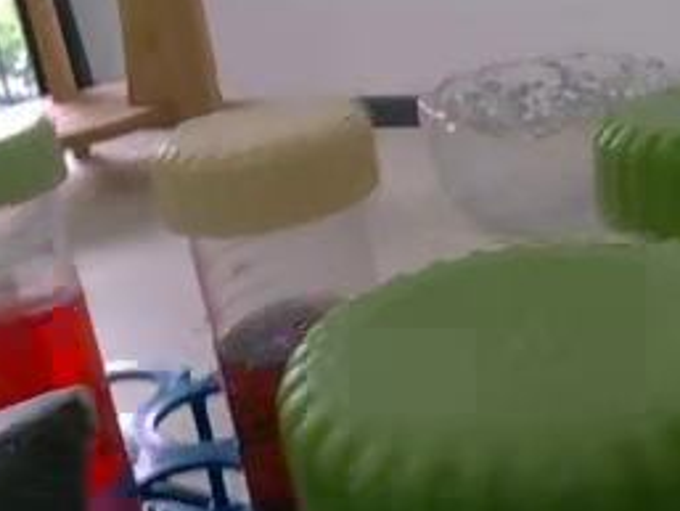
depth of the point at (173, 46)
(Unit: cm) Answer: About 63.3 cm
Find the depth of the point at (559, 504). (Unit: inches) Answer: About 2.4 in
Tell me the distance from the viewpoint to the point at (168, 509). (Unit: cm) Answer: About 21.2 cm
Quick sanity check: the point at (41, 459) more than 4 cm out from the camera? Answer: Yes
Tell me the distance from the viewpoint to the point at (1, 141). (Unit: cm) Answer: About 19.0 cm
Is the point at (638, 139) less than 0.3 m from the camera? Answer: Yes
